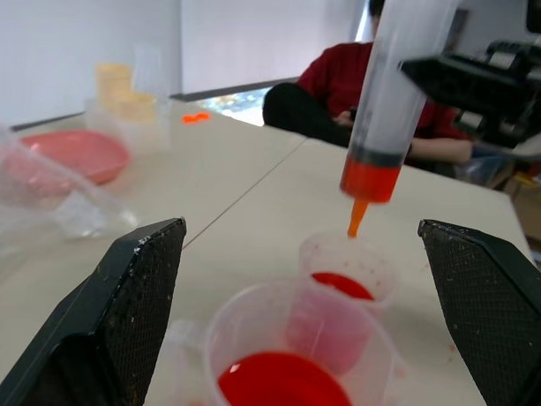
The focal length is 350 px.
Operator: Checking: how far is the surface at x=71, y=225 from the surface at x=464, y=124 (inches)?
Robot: About 13.5 inches.
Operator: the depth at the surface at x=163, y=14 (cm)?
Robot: About 87.4 centimeters.
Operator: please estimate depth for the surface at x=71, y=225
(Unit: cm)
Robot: About 33.1 centimeters.
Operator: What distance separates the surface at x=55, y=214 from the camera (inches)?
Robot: About 13.0 inches.
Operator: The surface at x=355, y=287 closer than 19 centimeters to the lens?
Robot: No.
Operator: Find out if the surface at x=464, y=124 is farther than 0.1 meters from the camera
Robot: Yes.
